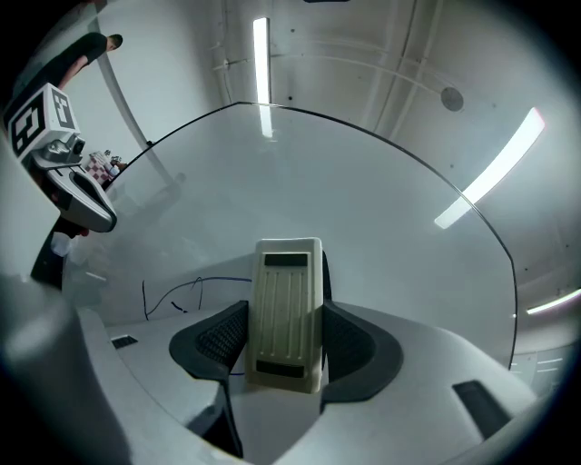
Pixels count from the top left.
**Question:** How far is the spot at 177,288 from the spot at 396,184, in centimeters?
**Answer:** 34.2 cm

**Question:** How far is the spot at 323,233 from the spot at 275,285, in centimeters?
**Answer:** 8.0 cm

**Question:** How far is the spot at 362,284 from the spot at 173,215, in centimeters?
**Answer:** 24.7 cm

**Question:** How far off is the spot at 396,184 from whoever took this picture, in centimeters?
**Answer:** 19.6 cm

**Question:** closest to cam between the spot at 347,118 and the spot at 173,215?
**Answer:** The spot at 173,215

